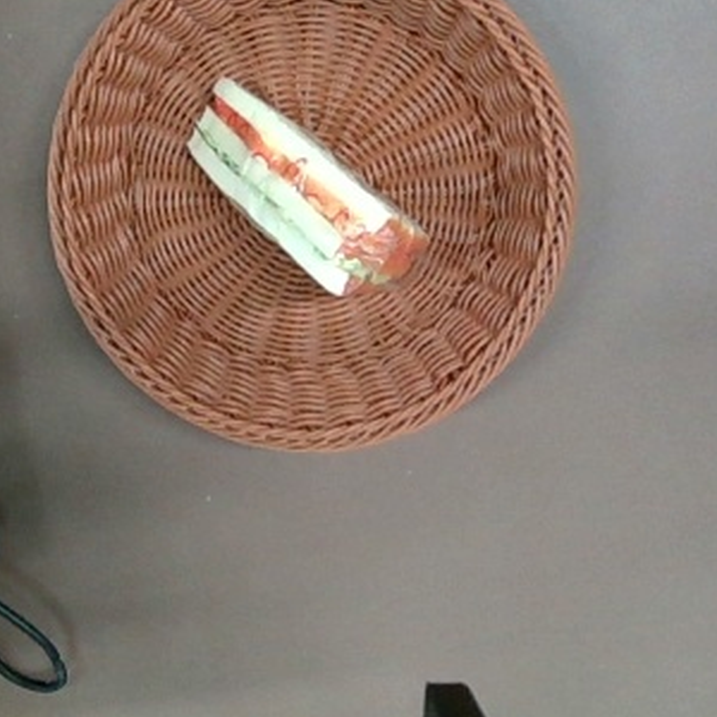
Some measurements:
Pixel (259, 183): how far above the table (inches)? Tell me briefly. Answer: Its height is 3.4 inches.
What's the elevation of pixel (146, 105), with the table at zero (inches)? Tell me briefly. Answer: Its height is 0.7 inches.
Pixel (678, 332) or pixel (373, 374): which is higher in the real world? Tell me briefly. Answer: It's pixel (373, 374).
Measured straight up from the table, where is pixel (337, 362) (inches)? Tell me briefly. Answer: Its height is 0.6 inches.
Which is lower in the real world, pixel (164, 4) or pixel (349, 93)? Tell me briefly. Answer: It's pixel (349, 93).
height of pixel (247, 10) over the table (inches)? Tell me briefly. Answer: It's 0.8 inches up.
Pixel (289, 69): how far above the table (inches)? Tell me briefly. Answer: Its height is 0.7 inches.
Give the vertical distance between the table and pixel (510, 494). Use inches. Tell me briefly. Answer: Its height is 0.0 inches.
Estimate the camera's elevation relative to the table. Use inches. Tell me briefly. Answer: It's 22.5 inches up.
